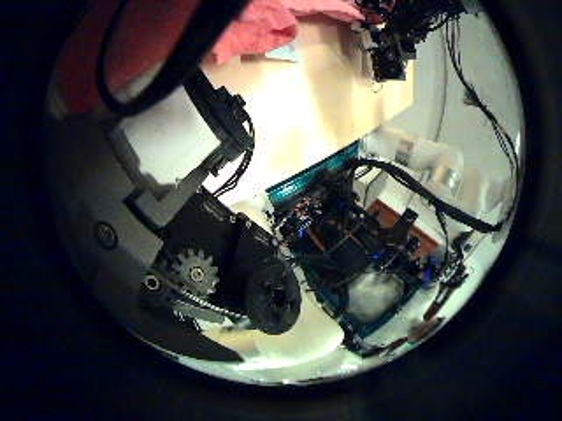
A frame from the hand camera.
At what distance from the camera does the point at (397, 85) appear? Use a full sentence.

The depth of the point at (397, 85) is 13.1 inches.

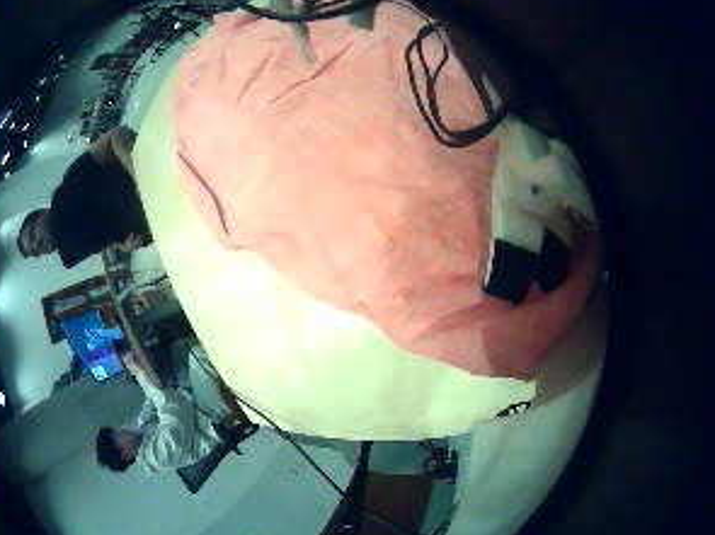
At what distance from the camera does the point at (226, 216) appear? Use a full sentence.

The depth of the point at (226, 216) is 6.3 inches.

